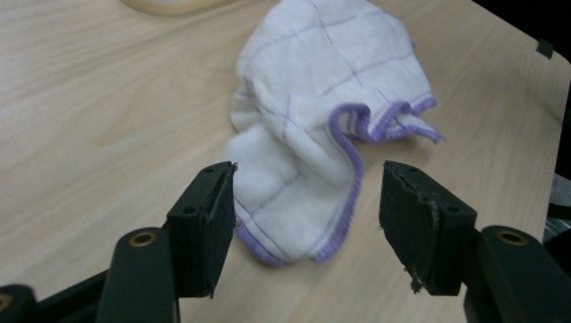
As for the point at 24,108 and the point at 533,86, the farther away is the point at 533,86.
The distance from the camera to the point at 492,259 is 6.0 cm.
Between the point at 183,272 and the point at 244,281, the one that comes first in depth is the point at 183,272.
The direct distance between the point at 533,86 and the point at 244,281 works out to 38.8 cm.
Relative to the camera, the point at 20,283 sits at a depth of 11.4 cm.
Measured point to point, the point at 492,259 and the point at 24,108 are 21.1 cm apart.
Looking through the camera, the point at 4,172 is about 13.5 cm away.
